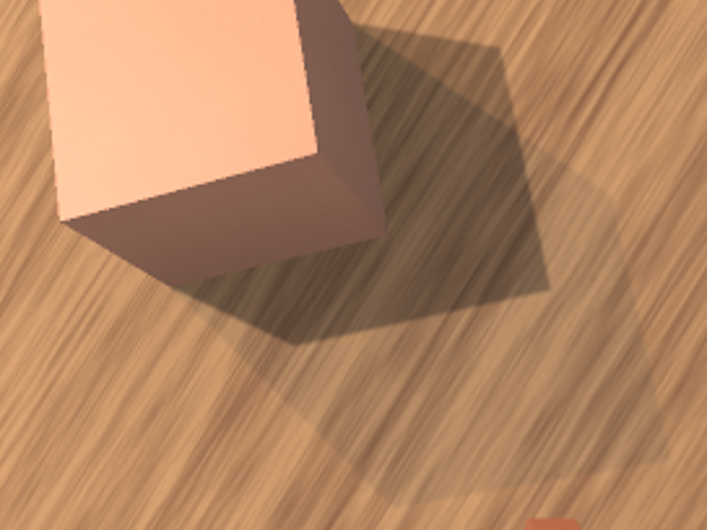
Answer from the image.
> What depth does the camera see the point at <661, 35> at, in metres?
Around 0.210 m
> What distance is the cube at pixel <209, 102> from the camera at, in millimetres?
Around 182 mm
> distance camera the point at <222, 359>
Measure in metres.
Around 0.216 m
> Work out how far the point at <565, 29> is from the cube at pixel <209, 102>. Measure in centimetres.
Around 6.8 cm
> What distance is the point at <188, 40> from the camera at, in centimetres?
Around 18.6 cm
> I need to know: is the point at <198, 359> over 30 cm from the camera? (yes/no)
No
